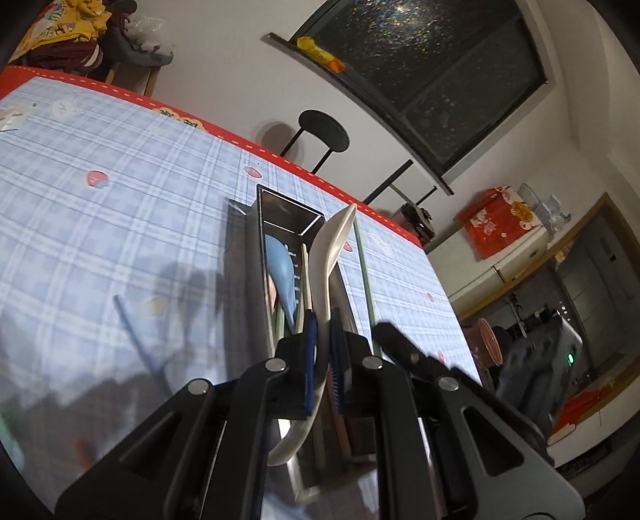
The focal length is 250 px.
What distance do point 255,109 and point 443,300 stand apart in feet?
3.48

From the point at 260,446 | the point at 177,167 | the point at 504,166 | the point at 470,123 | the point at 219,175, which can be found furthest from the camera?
the point at 504,166

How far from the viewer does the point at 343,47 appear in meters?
0.86

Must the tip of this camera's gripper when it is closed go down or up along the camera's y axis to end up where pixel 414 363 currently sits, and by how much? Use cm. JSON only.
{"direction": "down", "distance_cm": 3.6}

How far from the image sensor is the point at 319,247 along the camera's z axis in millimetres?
124

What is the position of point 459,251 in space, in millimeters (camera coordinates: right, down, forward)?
(1087, -38, 1714)

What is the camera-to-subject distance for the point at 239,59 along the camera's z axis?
0.73m

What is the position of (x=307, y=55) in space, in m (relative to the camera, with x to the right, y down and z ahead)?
(-0.053, -0.845, 0.780)

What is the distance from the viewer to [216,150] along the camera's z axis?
315 mm

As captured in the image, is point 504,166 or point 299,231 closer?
point 299,231

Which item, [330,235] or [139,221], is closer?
[330,235]

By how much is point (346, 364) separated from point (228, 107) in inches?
45.70

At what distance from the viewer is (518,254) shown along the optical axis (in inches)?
52.37

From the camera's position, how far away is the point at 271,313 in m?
0.17

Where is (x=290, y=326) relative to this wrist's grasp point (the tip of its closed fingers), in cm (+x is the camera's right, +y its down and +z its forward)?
(-2.7, 2.9, 8.8)

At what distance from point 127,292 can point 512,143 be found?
84.41 inches

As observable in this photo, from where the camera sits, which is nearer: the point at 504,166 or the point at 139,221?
the point at 139,221

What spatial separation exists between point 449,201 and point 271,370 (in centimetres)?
196.9

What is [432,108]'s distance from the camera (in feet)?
3.94

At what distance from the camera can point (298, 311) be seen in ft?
0.72

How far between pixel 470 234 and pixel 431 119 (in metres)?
0.91

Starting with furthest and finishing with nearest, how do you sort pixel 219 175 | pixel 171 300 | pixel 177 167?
1. pixel 219 175
2. pixel 177 167
3. pixel 171 300

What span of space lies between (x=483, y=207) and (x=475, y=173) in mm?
295

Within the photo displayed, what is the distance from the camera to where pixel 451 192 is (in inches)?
62.88

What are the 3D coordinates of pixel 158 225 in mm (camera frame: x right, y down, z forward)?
(-146, -28, 188)

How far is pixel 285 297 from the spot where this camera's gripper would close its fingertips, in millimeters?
99

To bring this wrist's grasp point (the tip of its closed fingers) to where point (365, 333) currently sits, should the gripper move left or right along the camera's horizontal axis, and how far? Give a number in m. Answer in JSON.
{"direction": "right", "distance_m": 0.056}
